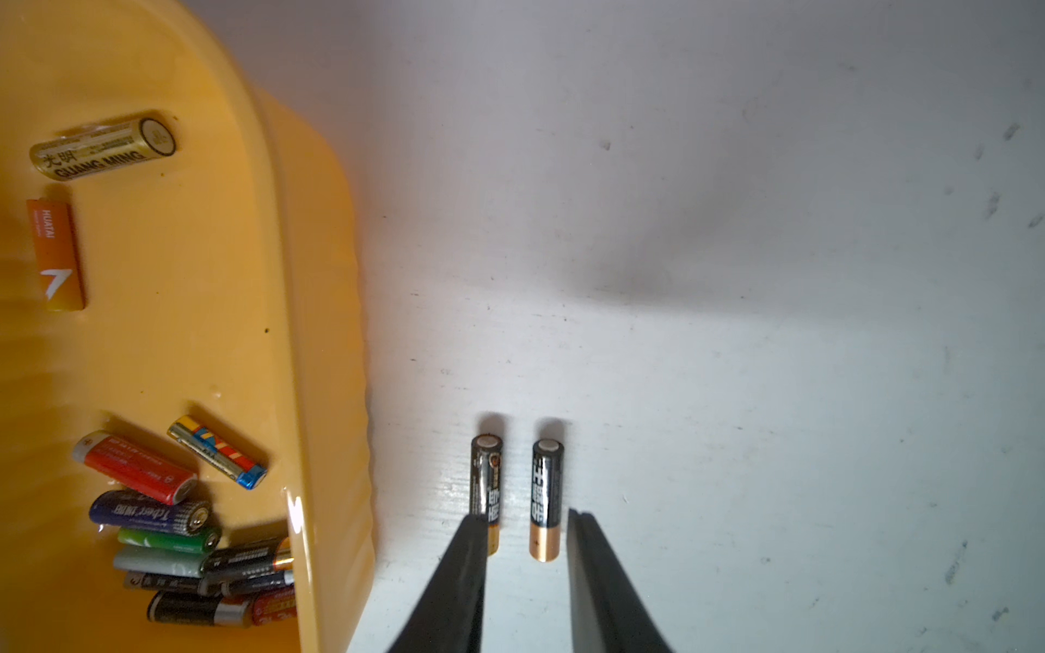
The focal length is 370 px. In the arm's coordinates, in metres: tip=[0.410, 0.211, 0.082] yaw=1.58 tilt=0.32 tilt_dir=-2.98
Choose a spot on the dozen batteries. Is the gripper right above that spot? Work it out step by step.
Dozen batteries: pixel (186, 537)
Going straight down, the gripper lands at: (530, 423)
Gap right in the picture ≈ -0.157 m
Gap up in the picture ≈ -0.052 m
Picture right, in the arm's axes = (cos(yaw), sin(yaw)) = (cos(1.58), sin(1.58)) = (-0.009, 1.000)
Picture up, in the arm's axes = (-sin(yaw), cos(yaw)) = (-1.000, -0.009)
Move = gap right × picture right + gap up × picture up = -0.157 × (-0.009, 1.000) + (-0.052) × (-1.000, -0.009) = (0.053, -0.157) m
New position = tip + move = (0.410, 0.211) + (0.053, -0.157) = (0.463, 0.054) m
Length of the move = √(0.053² + (-0.157)²) = 0.166 m
Lined up (within 0.02 m)? 0.166 ≥ 0.02, so no
